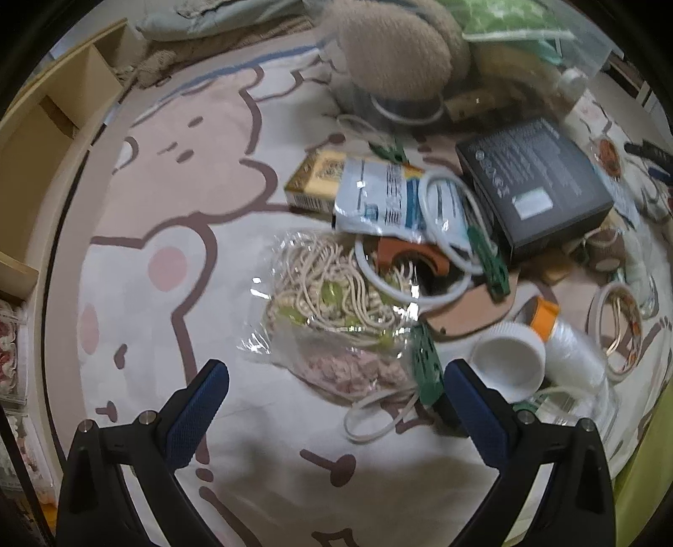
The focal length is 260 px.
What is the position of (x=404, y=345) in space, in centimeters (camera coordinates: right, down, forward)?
(3.7, 3.0, 13.4)

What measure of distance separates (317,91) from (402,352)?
0.317m

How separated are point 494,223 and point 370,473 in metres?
0.176

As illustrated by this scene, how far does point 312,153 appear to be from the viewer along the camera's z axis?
0.629ft

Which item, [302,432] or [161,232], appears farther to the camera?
[161,232]

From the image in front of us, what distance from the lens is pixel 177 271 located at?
7.17 inches

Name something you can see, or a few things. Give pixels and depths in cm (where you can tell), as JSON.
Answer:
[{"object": "wooden shelf", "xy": [46, 126]}, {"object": "cartoon blanket", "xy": [177, 219], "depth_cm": 20.0}, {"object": "white pouch", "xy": [391, 198], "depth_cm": 15.6}, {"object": "black box", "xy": [534, 185], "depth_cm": 12.2}, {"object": "pink-filled bag", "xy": [349, 370], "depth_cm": 12.8}, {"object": "yellow box", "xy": [320, 181], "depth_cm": 17.8}]

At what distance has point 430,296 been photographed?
149mm

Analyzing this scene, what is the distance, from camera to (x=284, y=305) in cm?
15.0

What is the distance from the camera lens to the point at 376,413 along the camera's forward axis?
0.140 metres

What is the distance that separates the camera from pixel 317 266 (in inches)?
6.20

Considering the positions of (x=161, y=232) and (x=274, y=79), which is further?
(x=274, y=79)

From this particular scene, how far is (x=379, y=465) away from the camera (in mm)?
128

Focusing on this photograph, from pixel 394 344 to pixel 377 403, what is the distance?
0.040 meters

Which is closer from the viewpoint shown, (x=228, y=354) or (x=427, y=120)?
(x=228, y=354)

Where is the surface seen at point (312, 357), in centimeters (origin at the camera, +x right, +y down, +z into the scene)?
(-1.2, 3.7, 13.8)

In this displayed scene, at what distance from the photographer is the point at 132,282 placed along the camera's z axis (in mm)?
178

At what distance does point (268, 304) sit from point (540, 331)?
0.164 m
